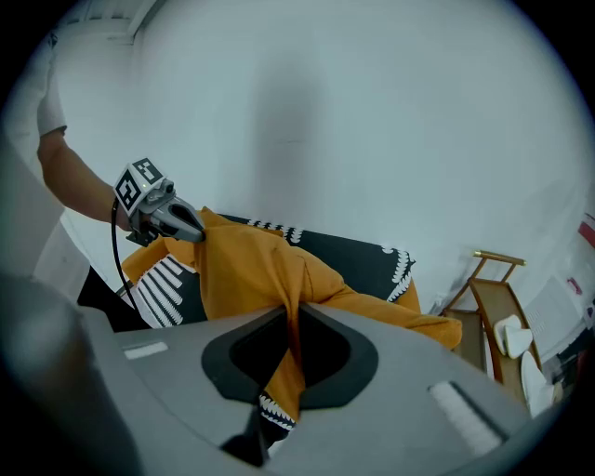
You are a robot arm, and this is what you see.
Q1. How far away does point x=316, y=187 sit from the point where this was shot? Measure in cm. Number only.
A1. 53.7

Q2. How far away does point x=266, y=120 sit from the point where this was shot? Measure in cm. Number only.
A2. 45.5

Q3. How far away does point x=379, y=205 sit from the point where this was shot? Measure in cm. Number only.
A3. 47.3

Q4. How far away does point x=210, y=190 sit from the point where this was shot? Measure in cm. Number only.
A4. 76.6

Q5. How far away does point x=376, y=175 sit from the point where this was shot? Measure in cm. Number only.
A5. 42.4

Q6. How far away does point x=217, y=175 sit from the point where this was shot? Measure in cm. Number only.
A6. 68.8

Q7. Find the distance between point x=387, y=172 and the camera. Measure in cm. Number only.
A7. 40.5

